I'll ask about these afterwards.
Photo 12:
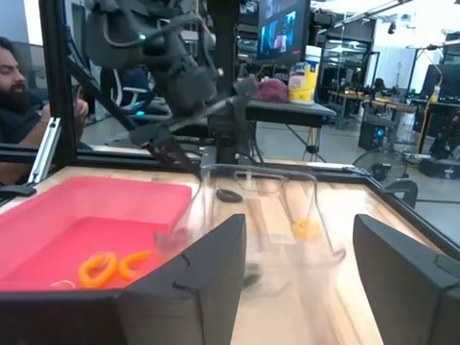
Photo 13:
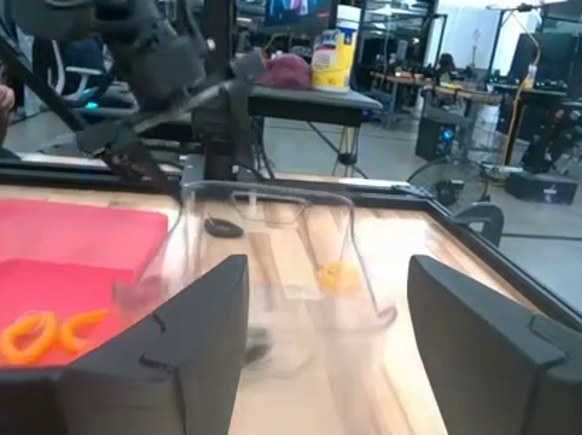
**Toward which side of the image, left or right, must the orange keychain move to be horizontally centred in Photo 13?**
right

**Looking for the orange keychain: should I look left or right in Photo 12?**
left

